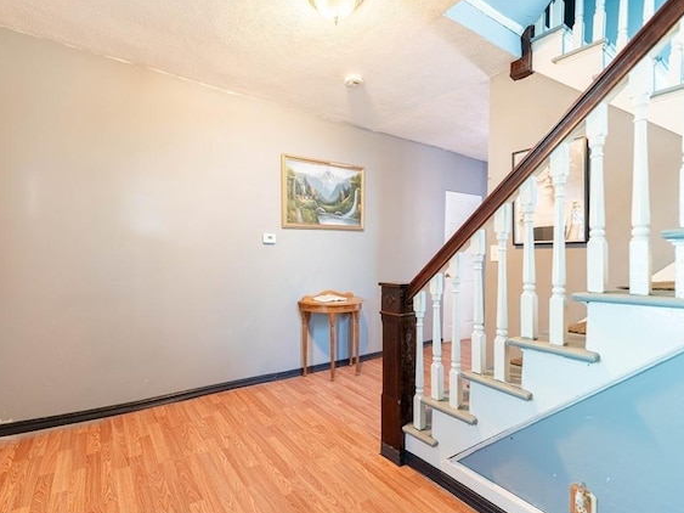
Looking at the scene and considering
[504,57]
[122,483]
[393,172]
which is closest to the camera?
[122,483]

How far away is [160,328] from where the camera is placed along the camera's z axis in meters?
2.43

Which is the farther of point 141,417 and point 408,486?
point 141,417

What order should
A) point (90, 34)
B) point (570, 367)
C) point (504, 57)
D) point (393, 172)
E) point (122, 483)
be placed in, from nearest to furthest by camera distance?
1. point (570, 367)
2. point (122, 483)
3. point (90, 34)
4. point (504, 57)
5. point (393, 172)

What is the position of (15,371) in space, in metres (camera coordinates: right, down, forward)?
(-1.99, 0.70, 1.95)

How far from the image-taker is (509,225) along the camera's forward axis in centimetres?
145

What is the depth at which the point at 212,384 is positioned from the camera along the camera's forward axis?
2.66m

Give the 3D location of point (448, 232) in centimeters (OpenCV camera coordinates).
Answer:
(136, -30, 440)

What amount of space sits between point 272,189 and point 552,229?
2.14m

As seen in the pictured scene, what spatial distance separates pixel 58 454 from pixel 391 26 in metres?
3.06

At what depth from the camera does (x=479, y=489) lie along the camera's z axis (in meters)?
1.48

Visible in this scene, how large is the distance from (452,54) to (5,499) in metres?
3.40

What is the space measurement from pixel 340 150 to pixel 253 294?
5.44ft

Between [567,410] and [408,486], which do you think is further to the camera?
[408,486]

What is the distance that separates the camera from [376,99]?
2.87 m

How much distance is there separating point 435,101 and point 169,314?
2.78 meters

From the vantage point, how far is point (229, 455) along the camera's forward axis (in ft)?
6.02

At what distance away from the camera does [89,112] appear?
2136 millimetres

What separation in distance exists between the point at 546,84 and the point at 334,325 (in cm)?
237

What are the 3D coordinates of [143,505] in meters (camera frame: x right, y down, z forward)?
(-0.88, 1.10, 1.45)

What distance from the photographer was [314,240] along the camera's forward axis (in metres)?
3.23

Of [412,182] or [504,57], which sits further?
[412,182]

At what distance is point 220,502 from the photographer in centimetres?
148
